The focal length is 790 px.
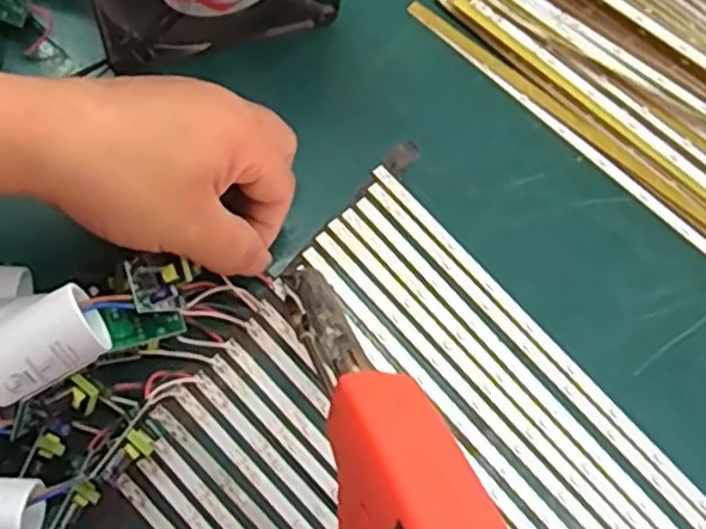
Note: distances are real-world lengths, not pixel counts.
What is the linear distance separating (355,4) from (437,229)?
0.13 metres

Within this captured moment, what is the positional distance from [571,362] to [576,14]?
0.589 feet

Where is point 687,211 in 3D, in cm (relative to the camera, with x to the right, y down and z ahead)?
(16.0, -2.6, 39.7)

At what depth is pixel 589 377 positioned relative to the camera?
0.36 m

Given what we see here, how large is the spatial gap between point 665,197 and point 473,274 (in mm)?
106

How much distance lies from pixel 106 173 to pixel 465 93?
205mm

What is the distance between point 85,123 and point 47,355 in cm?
8.0

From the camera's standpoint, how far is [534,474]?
13.68 inches

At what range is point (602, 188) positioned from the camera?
1.299ft

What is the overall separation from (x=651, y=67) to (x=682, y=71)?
0.01 meters

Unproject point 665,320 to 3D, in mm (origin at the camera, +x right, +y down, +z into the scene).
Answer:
(142, 25, 378)

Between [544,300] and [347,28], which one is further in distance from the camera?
[347,28]

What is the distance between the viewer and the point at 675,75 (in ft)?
1.32

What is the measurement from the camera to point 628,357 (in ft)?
1.21

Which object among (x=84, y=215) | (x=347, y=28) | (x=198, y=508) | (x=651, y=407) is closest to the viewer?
(x=84, y=215)

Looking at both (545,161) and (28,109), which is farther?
(545,161)

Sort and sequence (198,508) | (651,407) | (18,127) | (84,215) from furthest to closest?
(651,407) → (198,508) → (84,215) → (18,127)

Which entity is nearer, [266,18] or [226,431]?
[226,431]

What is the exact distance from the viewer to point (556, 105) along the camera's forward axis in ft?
1.33

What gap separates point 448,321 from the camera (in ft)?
1.19

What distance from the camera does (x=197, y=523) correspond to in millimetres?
319

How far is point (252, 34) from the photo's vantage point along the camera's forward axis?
1.304ft

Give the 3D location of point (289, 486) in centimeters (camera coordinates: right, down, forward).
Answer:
(-2.7, 9.1, 32.8)
